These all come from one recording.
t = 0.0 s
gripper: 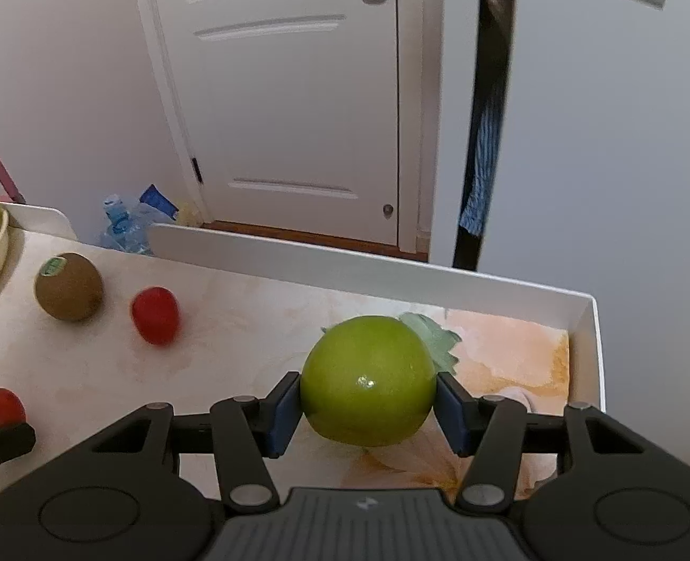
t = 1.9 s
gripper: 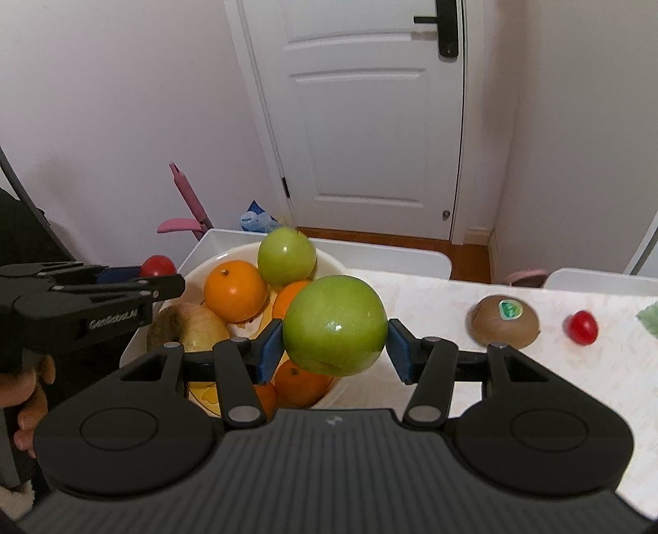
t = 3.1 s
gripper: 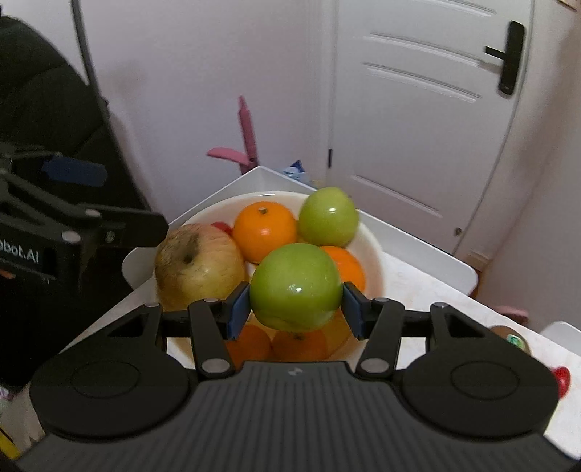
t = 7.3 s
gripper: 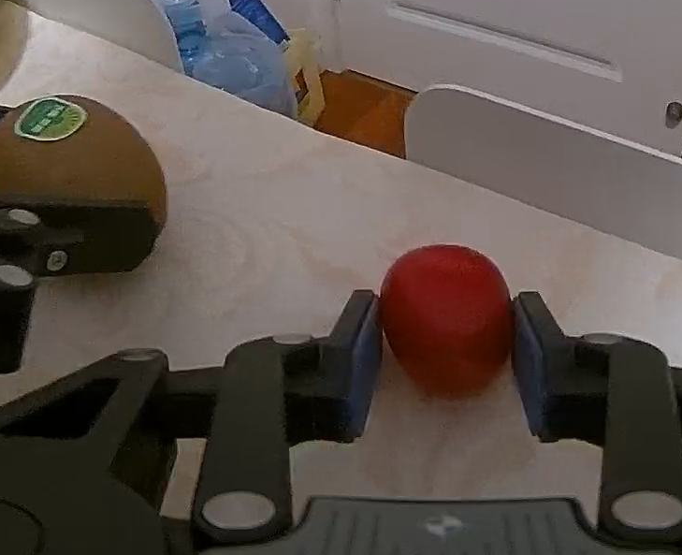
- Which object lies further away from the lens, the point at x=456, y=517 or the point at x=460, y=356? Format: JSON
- {"value": "point at x=460, y=356"}
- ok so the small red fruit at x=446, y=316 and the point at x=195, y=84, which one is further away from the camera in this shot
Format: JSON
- {"value": "point at x=195, y=84"}
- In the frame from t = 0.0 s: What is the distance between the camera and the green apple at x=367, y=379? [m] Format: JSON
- {"value_m": 0.110}
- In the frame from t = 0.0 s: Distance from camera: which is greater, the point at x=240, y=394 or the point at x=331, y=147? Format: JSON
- {"value": "point at x=331, y=147"}
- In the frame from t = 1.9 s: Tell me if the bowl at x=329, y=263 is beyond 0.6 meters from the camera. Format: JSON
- {"value": false}
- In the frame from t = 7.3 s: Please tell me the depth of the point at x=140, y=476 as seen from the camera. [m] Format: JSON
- {"value_m": 0.079}
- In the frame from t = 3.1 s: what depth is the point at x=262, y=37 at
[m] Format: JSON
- {"value_m": 0.714}
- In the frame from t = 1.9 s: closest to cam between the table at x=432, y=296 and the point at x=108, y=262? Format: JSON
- {"value": "table at x=432, y=296"}
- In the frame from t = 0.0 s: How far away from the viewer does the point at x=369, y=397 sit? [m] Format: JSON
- {"value_m": 0.109}
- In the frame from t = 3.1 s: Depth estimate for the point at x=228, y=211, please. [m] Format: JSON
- {"value_m": 0.266}
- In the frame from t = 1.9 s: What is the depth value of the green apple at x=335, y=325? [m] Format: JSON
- {"value_m": 0.110}
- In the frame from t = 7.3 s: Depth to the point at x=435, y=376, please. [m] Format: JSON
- {"value_m": 0.135}
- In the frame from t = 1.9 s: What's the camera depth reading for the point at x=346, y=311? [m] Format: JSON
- {"value_m": 0.112}
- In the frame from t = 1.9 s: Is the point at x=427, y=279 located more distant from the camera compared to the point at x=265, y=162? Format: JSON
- {"value": false}
